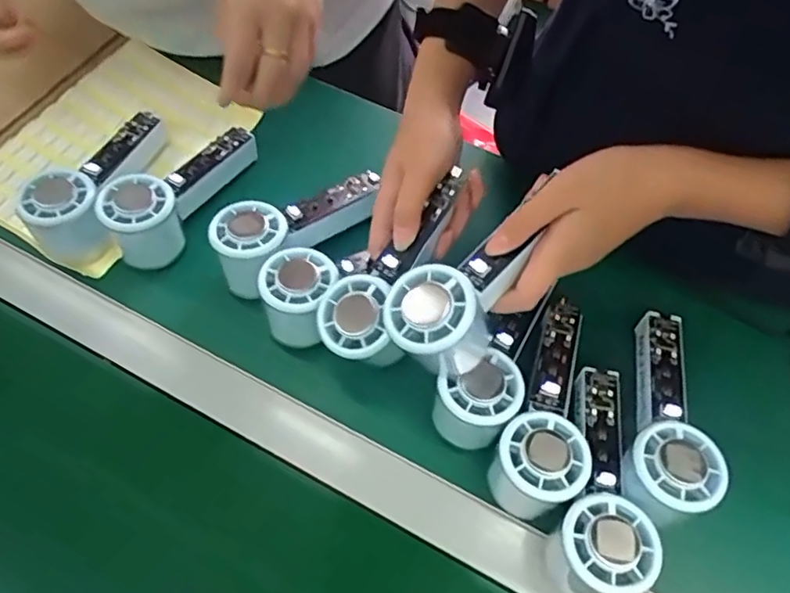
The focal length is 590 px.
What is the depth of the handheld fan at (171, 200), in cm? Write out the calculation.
Opposite edges: (97, 216), (257, 146)
True size ≈ 14.9 cm
Apparent size = √((257 - 97)² + (216 - 146)²) = 175 px
Distance from the camera = focal length · true size / apparent size = 590 · 14.9 / 175 = 50.2 cm
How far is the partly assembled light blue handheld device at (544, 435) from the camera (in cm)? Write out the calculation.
Opposite edges: (579, 309), (506, 511)
True size ≈ 15.1 cm
Apparent size = √((579 - 506)² + (511 - 309)²) = 215 px
Distance from the camera = focal length · true size / apparent size = 590 · 15.1 / 215 = 41.4 cm
